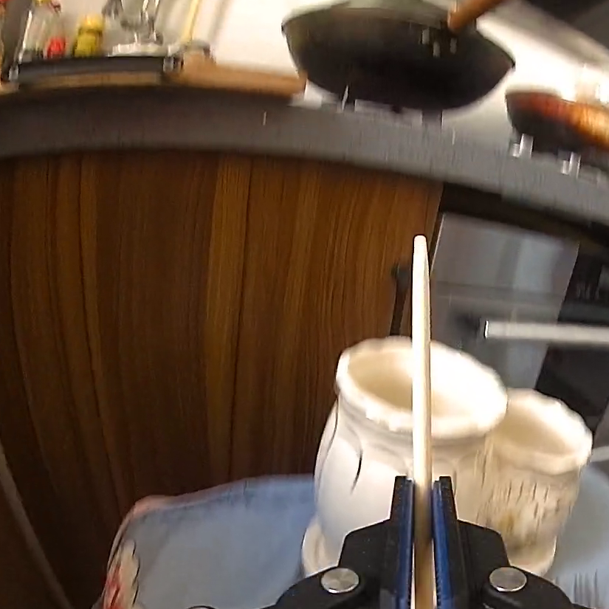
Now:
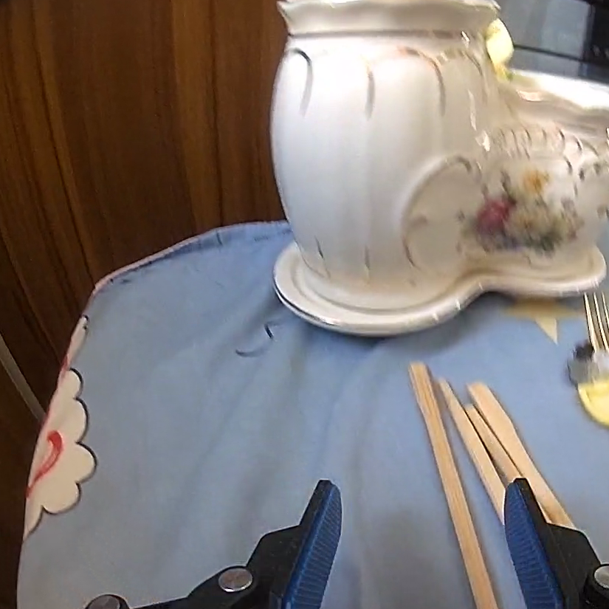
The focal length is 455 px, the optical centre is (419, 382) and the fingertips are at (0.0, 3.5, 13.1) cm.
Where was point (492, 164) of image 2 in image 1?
[481, 515]
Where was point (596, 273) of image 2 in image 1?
[548, 558]
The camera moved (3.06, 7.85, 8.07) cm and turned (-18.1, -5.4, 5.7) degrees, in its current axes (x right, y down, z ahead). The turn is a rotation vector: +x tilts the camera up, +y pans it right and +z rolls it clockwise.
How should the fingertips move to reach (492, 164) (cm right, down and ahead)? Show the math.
Match in image 1: (481, 515)
Lens distortion: too large to triangulate
Estimated depth ≈ 16.3 cm
Right of the camera ≈ 2.9 cm
Down from the camera ≈ -8.6 cm
Offset = (right, down, depth) - fingertips = (2.9, -8.6, 16.3) - (0.0, 3.5, 13.1) = (2.9, -12.1, 3.2) cm
Between the fingers? no
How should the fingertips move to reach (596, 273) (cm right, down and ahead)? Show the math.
Match in image 1: (548, 558)
Lens distortion: too large to triangulate
Estimated depth ≈ 23.8 cm
Right of the camera ≈ 10.0 cm
Down from the camera ≈ -6.2 cm
Offset = (right, down, depth) - fingertips = (10.0, -6.2, 23.8) - (0.0, 3.5, 13.1) = (10.0, -9.7, 10.7) cm
Between the fingers? no
